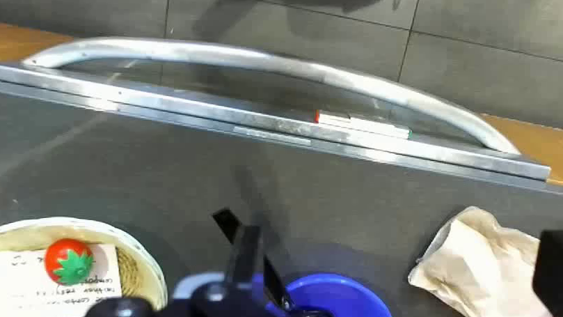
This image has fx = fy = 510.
Point (528, 74) sits 121.3 centimeters from the camera.
Of point (382, 14) and point (362, 293), the one farther from the camera is point (382, 14).
Point (213, 102) lies at roughly 50.8 centimeters from the camera.
